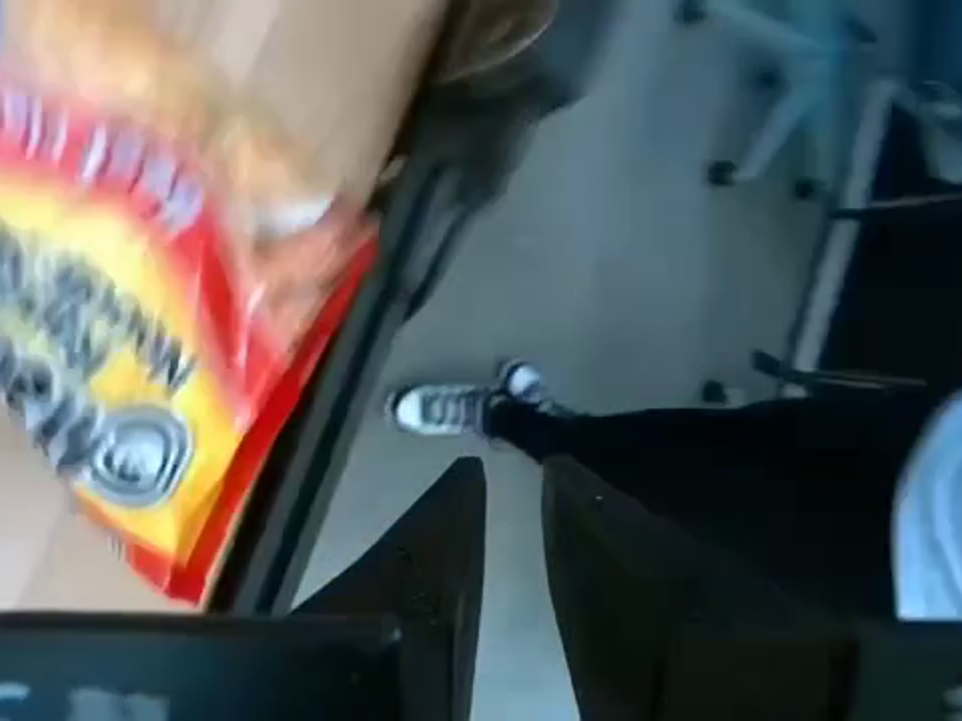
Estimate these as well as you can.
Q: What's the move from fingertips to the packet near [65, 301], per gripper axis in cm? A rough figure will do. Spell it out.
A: Nine centimetres left, then two centimetres up, then three centimetres forward.
